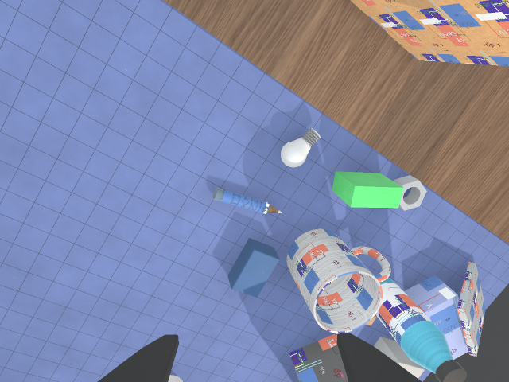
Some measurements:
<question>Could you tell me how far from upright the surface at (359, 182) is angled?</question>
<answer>1 deg.</answer>
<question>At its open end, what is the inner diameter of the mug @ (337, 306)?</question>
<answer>8cm.</answer>
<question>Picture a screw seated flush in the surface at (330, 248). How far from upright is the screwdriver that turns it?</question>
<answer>89 deg.</answer>
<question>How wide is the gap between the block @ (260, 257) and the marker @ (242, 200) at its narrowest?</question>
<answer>4cm.</answer>
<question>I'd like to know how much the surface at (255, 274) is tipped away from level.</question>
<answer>0 deg.</answer>
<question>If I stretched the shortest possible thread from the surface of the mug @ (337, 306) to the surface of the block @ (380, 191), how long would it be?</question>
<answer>5cm.</answer>
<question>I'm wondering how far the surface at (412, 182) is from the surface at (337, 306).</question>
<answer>19cm.</answer>
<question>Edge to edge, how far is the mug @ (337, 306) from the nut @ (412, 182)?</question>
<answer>7cm.</answer>
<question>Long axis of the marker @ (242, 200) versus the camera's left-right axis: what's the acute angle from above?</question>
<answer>22 deg.</answer>
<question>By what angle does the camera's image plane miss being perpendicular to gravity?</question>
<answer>25 deg.</answer>
